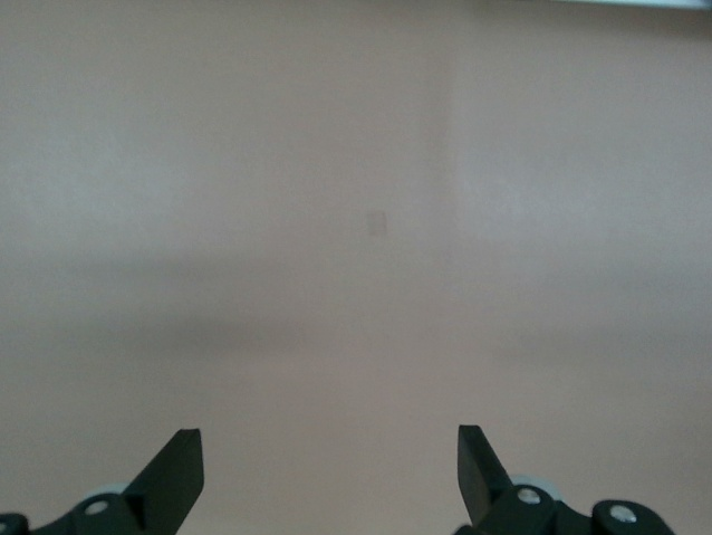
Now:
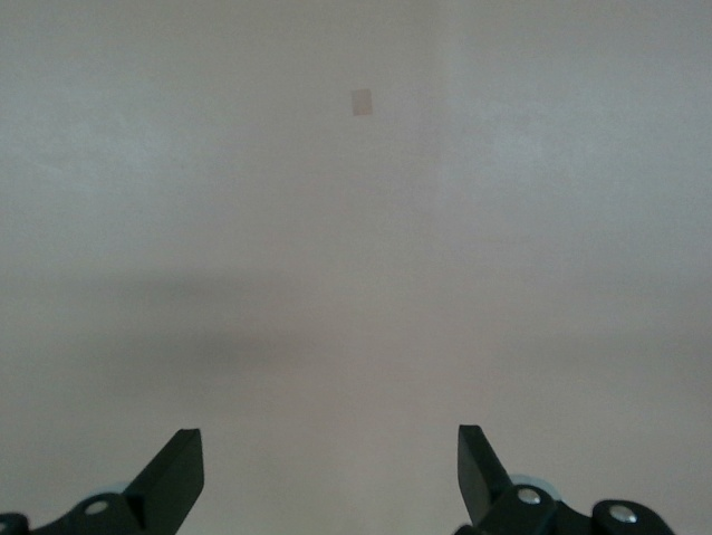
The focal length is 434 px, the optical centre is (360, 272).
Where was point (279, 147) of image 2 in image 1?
[297, 265]
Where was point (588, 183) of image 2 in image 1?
[590, 303]
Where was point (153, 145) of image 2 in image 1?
[175, 260]
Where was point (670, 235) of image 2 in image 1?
[666, 352]
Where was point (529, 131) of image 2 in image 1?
[534, 254]
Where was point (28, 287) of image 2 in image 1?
[45, 392]
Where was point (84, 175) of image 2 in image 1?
[107, 287]
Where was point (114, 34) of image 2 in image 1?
[143, 157]
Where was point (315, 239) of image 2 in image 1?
[328, 351]
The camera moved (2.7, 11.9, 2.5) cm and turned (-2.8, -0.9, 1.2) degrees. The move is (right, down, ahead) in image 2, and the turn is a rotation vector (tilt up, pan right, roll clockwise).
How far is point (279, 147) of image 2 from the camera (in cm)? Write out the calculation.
Same point in image 1: (297, 265)
Lens distortion: small
Corrected for the turn = (297, 265) rotated by (2.8, 0.9, -1.2) degrees = (303, 245)
Shift in y = 245 - 147 = 98 px
Pixels from centre = 245 - 272 = -27 px
Depth = (focal length × move down - pixels from centre × move ahead) / shift = (434 × 11.9 - (-27) × 2.5) / 98 = (5164.6 - (-67.5)) / 98 = 5232.1 / 98 = 53.4 cm
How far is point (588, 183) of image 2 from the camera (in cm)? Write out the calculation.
Same point in image 1: (590, 303)
Lens distortion: small
Corrected for the turn = (590, 303) rotated by (2.8, 0.9, -1.2) degrees = (599, 277)
Shift in y = 277 - 183 = 94 px
Pixels from centre = 277 - 272 = 5 px
Depth = (focal length × move down - pixels from centre × move ahead) / shift = (434 × 11.9 - 5 × 2.5) / 94 = (5164.6 - 12.5) / 94 = 5152.1 / 94 = 54.8 cm
